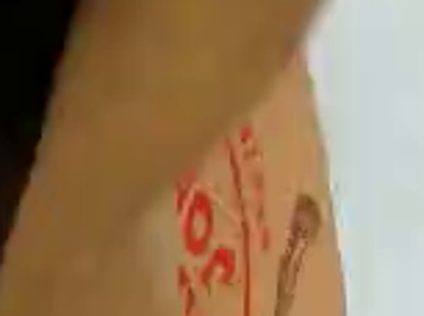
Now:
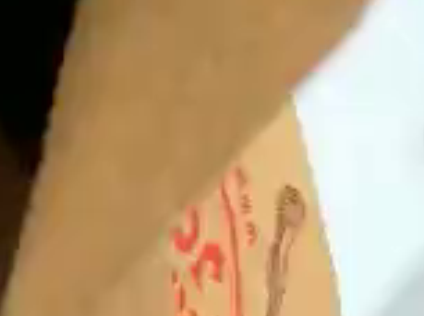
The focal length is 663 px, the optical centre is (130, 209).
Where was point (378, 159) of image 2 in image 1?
out of view
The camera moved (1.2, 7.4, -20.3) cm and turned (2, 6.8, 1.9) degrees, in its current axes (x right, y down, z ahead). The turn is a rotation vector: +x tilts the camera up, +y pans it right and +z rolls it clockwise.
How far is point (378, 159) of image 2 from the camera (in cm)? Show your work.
Same point in image 1: out of view, so can't triangulate
Depth ≈ 70.5 cm
